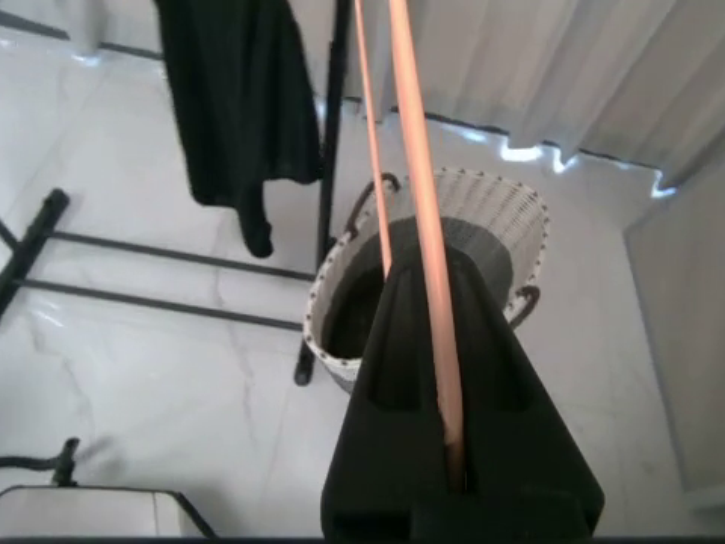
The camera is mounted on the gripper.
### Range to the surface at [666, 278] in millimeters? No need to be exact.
Estimated at 1285 millimetres.

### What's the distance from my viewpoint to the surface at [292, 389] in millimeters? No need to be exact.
1137 millimetres from the camera.

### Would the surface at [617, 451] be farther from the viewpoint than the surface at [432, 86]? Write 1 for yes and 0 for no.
0

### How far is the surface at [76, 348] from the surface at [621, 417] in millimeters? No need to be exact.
Close to 1302 millimetres.

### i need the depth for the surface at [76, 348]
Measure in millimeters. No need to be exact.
1125 millimetres.

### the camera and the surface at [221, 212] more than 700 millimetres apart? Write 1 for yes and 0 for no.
1

